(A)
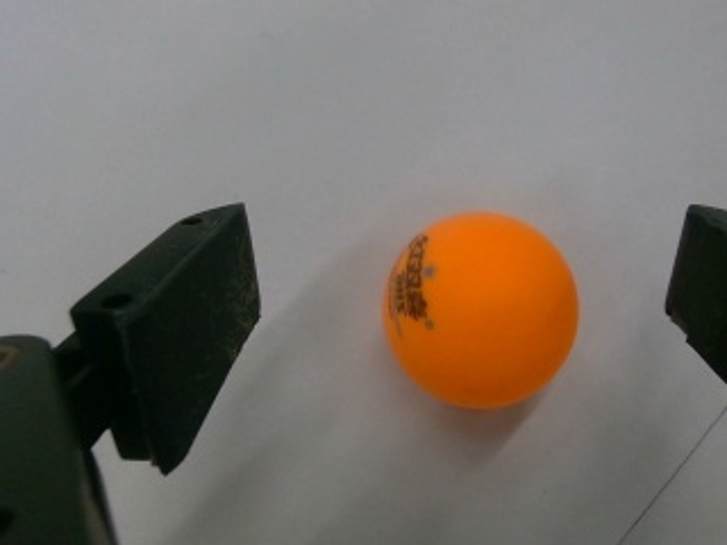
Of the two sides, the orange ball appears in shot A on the right.
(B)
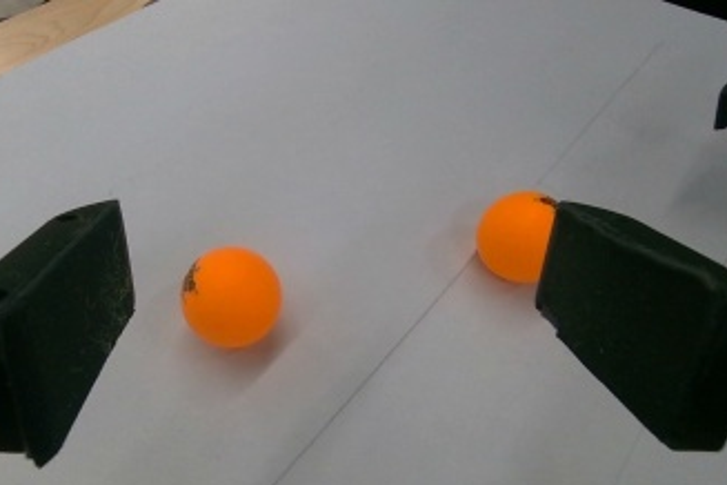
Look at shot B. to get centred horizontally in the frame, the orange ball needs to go right.
